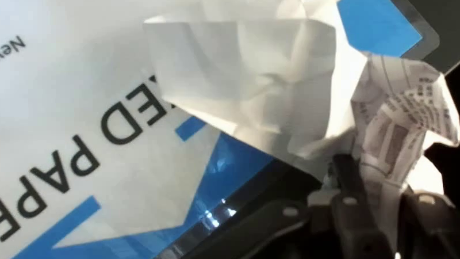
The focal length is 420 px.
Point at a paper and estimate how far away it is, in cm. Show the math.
Pixel: (261, 68)
Endpoints: (196, 2), (430, 144)
Apparent span = √((430 - 196)² + (144 - 2)²) = 274 px
True span ≈ 9.8 cm
Depth = focal length · true span / apparent span = 420 · 9.8 / 274 = 15.0 cm
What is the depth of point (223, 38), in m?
0.152
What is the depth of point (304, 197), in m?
0.191
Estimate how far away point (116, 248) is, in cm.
18.6
